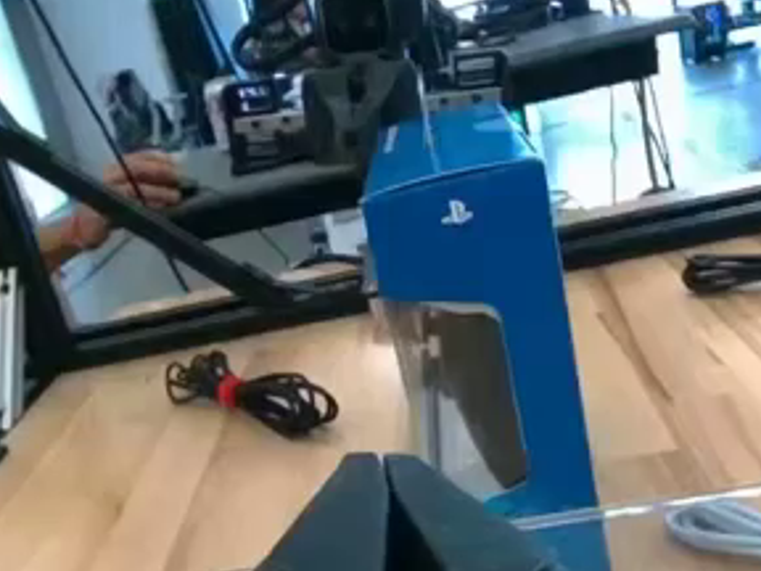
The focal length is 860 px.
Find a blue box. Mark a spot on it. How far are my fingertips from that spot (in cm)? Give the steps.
Where the fingertips would meet: pixel (395, 484), depth ~ 10.9 cm
Blue box: pixel (458, 210), depth ~ 30.1 cm
Forward = object depth - fingertip depth = 30.1 - 10.9 = 19.2 cm
Right of the fingertips ~ 4.1 cm
Down from the fingertips ~ -6.3 cm
Distance = sqrt(forward**2 + right**2 + down**2) = sqrt(19.2**2 + 4.1**2 + (-6.3)**2) = 20.6 cm
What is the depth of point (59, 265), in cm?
82.4
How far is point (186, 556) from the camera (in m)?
0.460
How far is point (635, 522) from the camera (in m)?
0.393
